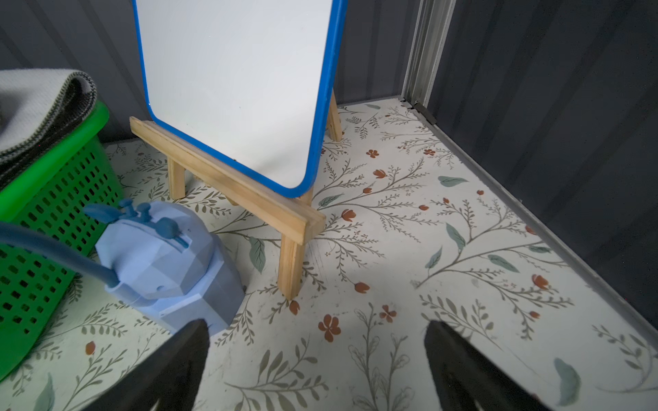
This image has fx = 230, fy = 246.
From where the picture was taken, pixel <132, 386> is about 62 mm away.
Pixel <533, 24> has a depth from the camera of 252 mm.
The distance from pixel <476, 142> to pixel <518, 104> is 77 mm.
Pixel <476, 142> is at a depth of 356 mm.
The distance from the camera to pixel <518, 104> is 284 mm.
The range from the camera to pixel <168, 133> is 214 mm.
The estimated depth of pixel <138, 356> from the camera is 170 mm.
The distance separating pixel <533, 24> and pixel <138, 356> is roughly 476 mm.
